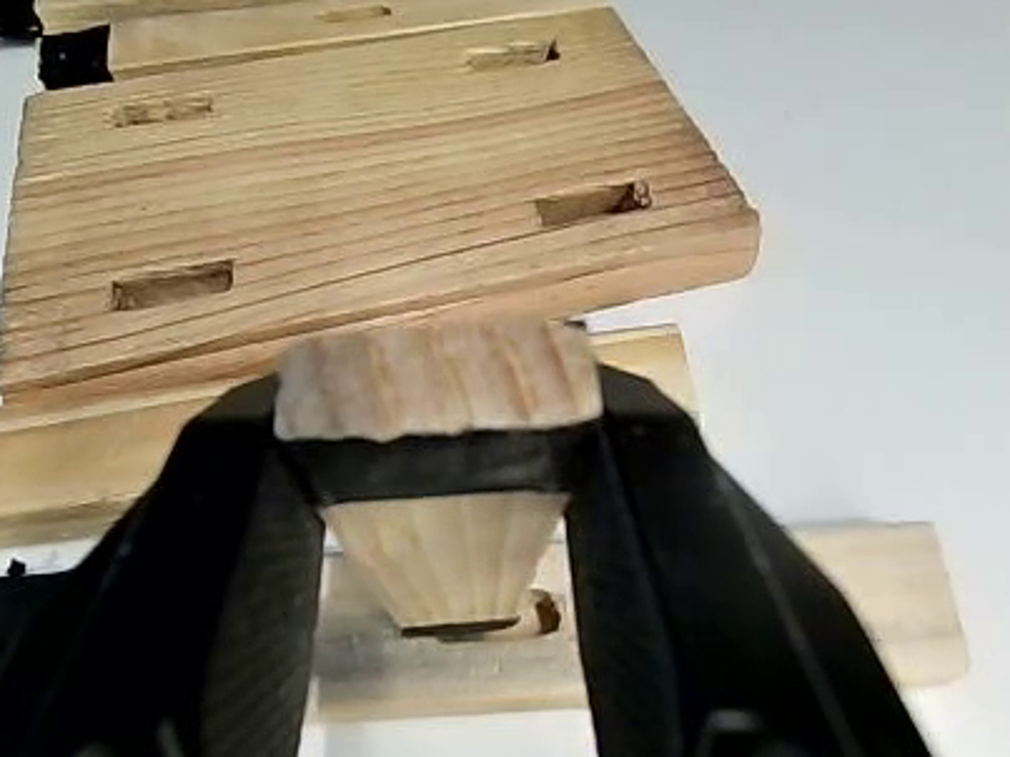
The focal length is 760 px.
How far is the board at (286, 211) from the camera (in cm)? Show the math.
True size ≈ 22.6 cm
Edge pixels: (5, 256), (708, 146)
Apparent size = √((708 - 5)² + (256 - 146)²) = 712 px
Depth = focal length × true size / apparent size = 760 × 22.6 / 712 = 24.1 cm
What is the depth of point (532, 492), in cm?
8.3
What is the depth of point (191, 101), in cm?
27.6
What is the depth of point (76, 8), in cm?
31.2
